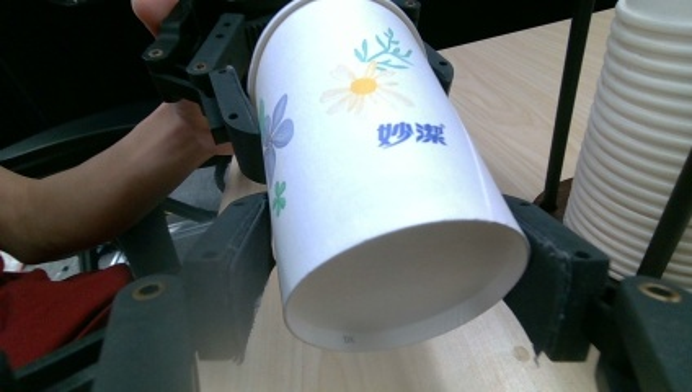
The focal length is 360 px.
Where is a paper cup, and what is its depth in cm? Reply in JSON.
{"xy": [402, 245], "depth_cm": 5.8}
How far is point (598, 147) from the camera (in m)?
0.137
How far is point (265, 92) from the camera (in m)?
0.099
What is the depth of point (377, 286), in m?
0.067
